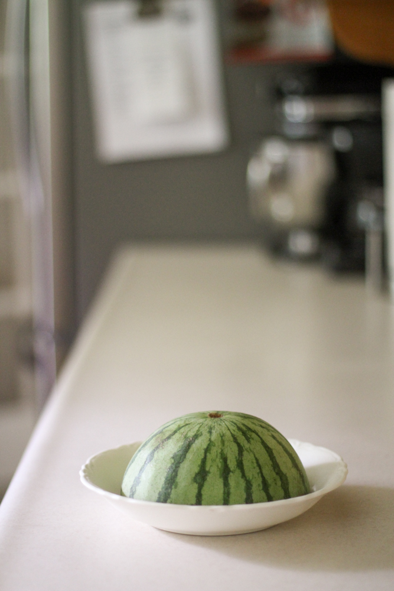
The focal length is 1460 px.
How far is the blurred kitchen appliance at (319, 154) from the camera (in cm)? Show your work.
Edges: (347, 62), (336, 272)
True span ~ 31.9 cm
Span in the image = sqrt((347 - 336)**2 + (272 - 62)**2) = 210 px
Distance = focal length * true span / span in the image = 1460 * 31.9 / 210 = 221.8 cm
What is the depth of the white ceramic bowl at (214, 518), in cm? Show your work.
Edges: (81, 481), (346, 474)
True span ~ 15.9 cm
Span in the image = sqrt((346 - 81)**2 + (481 - 474)**2) = 265 px
Distance = focal length * true span / span in the image = 1460 * 15.9 / 265 = 87.6 cm
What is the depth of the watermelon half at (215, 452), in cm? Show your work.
Edges: (120, 487), (310, 487)
True span ~ 11.3 cm
Span in the image = 310 - 120 = 190 px
Distance = focal length * true span / span in the image = 1460 * 11.3 / 190 = 86.8 cm
